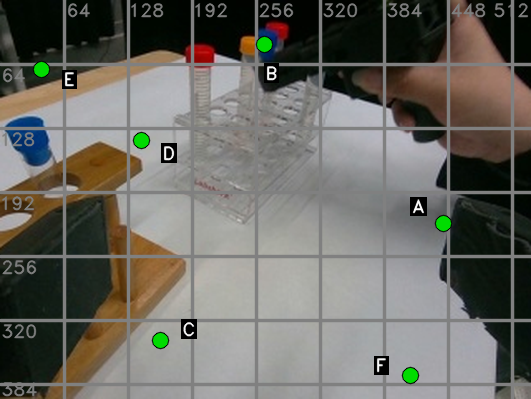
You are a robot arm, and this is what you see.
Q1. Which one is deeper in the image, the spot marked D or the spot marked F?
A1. spot marked D

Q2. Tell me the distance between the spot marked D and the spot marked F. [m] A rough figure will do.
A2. 0.33

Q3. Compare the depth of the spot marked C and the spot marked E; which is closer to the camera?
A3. spot marked C

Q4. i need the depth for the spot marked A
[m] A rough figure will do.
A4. 0.35

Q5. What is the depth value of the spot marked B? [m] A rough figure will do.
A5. 0.32

